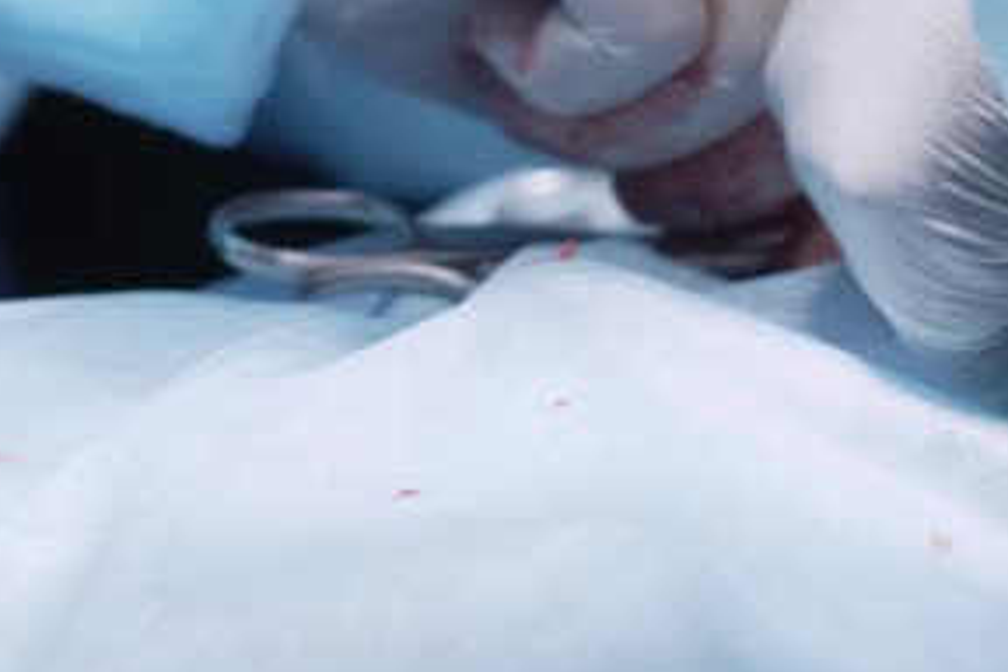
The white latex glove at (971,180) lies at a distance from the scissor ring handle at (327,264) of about 15.5 cm.
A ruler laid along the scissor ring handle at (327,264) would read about 5.6 cm.
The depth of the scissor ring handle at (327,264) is 45.1 cm.
